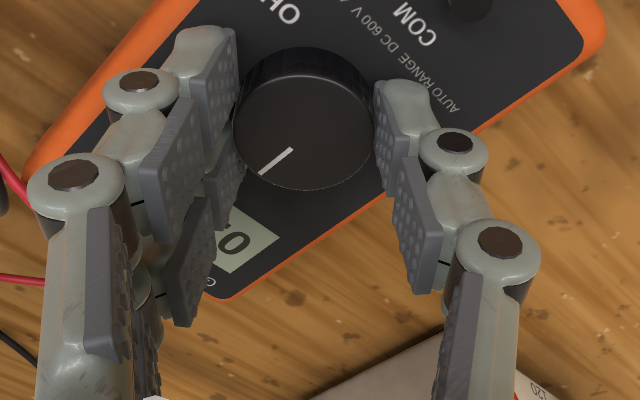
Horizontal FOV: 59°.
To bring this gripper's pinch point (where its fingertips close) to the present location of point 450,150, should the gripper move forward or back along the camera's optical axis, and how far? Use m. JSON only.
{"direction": "back", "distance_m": 0.024}

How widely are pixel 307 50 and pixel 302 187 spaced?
0.04m

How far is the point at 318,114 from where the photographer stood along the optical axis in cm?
13.8

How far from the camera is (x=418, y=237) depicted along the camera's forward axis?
0.11 meters

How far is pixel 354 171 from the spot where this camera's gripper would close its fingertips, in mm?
18

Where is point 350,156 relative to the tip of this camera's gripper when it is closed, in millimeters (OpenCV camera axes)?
(12, 8, 2)

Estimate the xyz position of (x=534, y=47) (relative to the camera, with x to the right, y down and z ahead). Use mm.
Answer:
(53, -38, 141)

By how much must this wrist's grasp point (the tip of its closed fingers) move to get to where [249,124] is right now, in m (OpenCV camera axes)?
(-0.014, 0.000, -0.004)

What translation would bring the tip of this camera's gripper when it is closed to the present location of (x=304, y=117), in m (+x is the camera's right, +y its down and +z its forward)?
(0.000, -0.001, -0.006)

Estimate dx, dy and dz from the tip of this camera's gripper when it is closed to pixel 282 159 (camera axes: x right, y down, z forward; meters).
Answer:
(-0.006, 0.009, 0.003)

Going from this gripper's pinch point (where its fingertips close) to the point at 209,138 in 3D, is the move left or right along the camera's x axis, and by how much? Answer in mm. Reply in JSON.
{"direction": "left", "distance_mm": 21}

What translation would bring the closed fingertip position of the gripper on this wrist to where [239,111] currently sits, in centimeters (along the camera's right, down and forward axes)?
(-1.6, -0.2, -0.7)

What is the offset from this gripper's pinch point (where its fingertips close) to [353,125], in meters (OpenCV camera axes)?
(0.012, 0.001, -0.004)

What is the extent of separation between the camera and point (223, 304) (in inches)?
10.26

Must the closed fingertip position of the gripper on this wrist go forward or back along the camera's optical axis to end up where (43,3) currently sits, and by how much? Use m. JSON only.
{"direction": "forward", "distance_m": 0.022}

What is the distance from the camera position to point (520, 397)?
0.875ft

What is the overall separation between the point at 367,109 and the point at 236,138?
0.03 m

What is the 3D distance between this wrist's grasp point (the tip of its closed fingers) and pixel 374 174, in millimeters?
34

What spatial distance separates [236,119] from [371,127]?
0.03 m

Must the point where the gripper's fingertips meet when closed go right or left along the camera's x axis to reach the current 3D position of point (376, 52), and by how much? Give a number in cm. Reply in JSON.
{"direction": "right", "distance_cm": 1.8}
